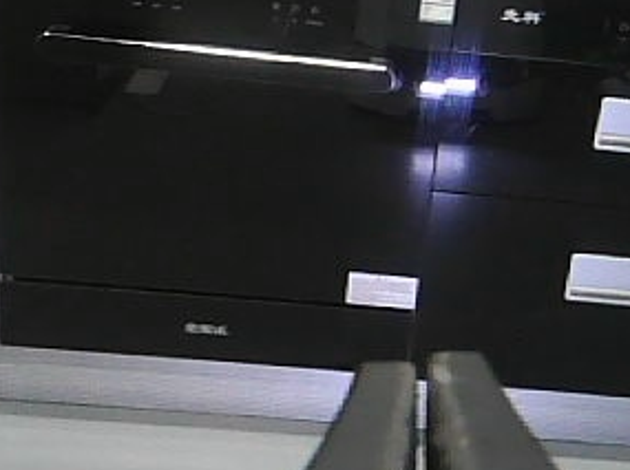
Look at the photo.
Work out how far the surface at [326, 290] is from the camera's viewpoint. (in feet)
5.2

Quick one: the surface at [273, 393] nearer the lens than the surface at [308, 104]? Yes or no?
No

How far into the scene is the surface at [259, 451], counting from the camera (feet)?
5.3

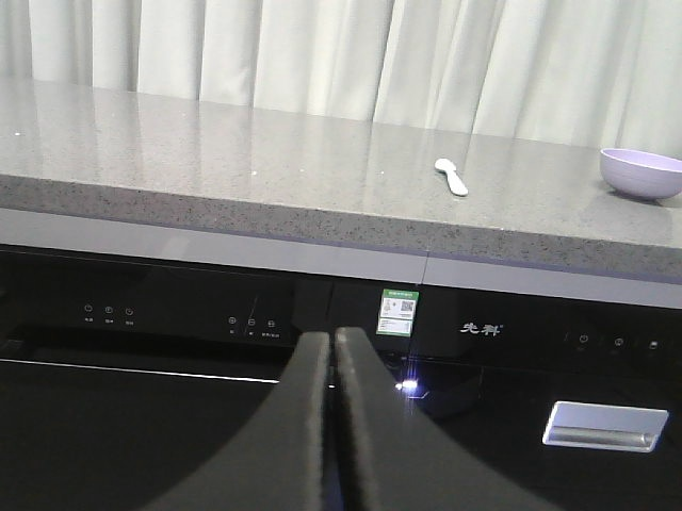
Work out how far the surface at [442, 244] is from the camera's viewpoint. (in feet)
2.0

How far into the scene is the surface at [633, 214], counting from the camera (feet)?
2.4

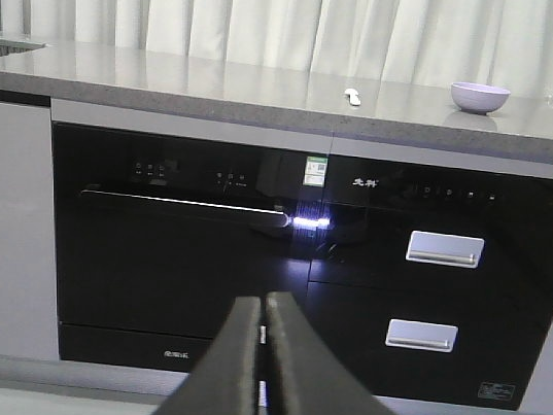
Work out how far the surface at [357, 145] is from the camera's viewpoint. (in feet)
3.5

How far into the scene is the surface at [425, 15], counting from the camera (feet)?
5.1

